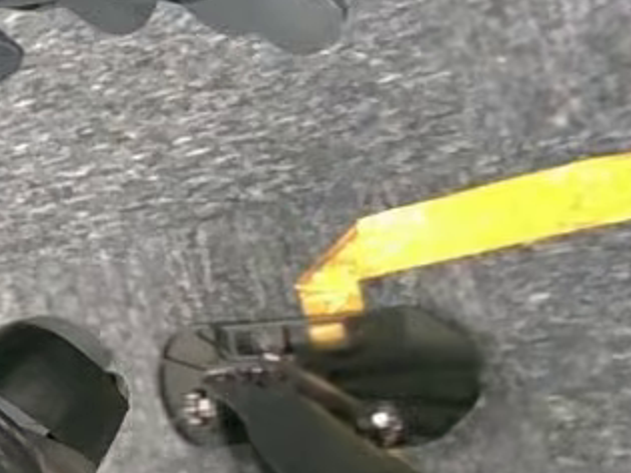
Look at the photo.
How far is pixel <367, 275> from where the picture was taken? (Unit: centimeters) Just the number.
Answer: 64.8
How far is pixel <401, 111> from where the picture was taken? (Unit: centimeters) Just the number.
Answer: 62.9
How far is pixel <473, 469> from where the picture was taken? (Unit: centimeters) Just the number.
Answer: 65.5
